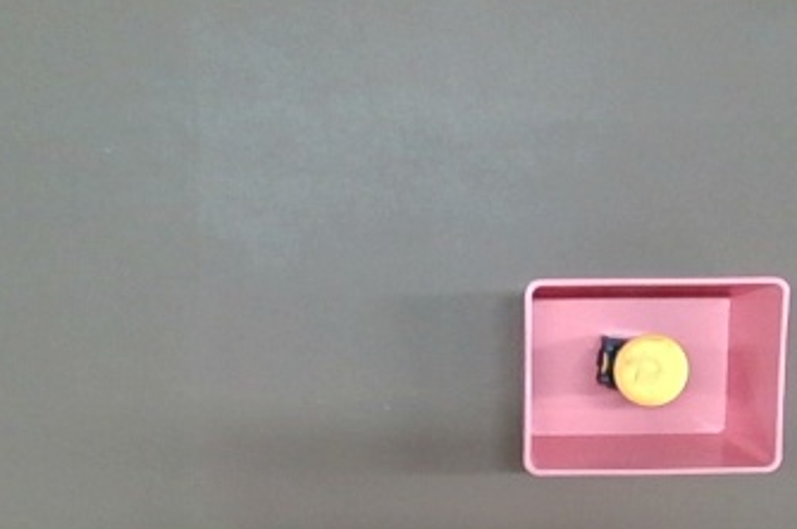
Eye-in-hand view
Nearer to camera: the yellow button, or the pink bin?
Going with the yellow button.
how wide would u say the yellow button is
In centimetres, please.
It measures about 3.9 centimeters.
